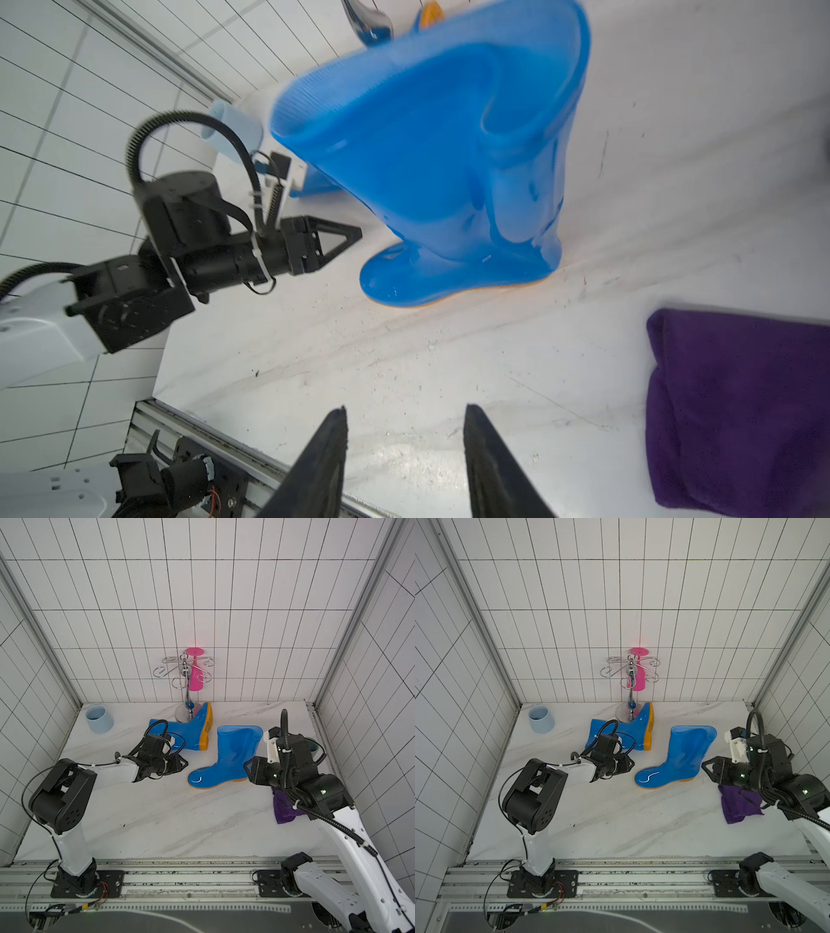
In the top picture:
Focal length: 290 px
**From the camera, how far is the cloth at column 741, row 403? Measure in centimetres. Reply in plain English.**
The cloth at column 741, row 403 sits about 22.6 centimeters away.

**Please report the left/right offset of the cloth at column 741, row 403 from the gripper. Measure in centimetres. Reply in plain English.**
Approximately 26.1 centimeters right.

